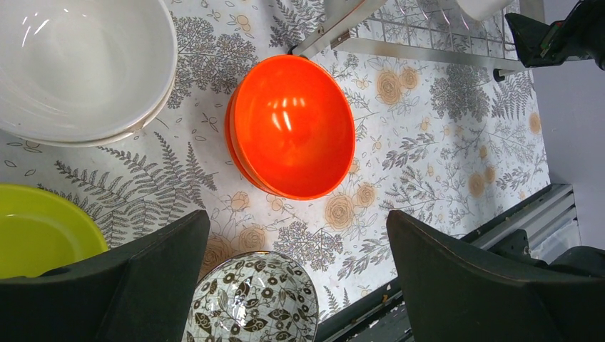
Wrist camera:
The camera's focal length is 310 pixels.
The side offset from the fingertips to the lime-green bowl seen at 51,236 works out to 17.5 cm left.
To reach the speckled bowl seen at 255,296, the hand has to go left.
The orange bowl seen at 292,127 is located 12.7 cm from the end effector's fingertips.
The distance between the lens and the speckled bowl seen at 255,296 is 28.6 cm.
The axial distance from the jaws to the lime-green bowl seen at 51,236 is 2.1 cm.
